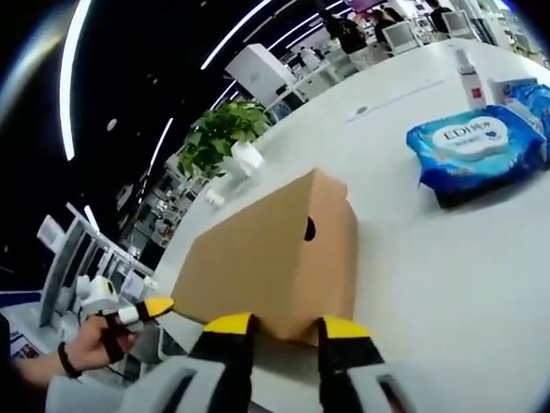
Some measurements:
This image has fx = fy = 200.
> Distance of the point at (139, 325) from the lens? Use millimetres.
208
> Looking at this photo, what's the depth of the point at (122, 199)? Use millimetres.
4600
> Tell me the distance from the viewpoint to the point at (287, 108). Use millimetres.
4046
> How much more distant than the point at (230, 169) is the point at (159, 190)? Use millimetres.
4905
> distance the point at (159, 190) and the point at (230, 169)
Use millimetres.
6096
> What is the direct line distance between the point at (122, 199) and the point at (314, 309)? Use millimetres.
6440
> What's the depth to the point at (314, 309)? Use millimetres.
111
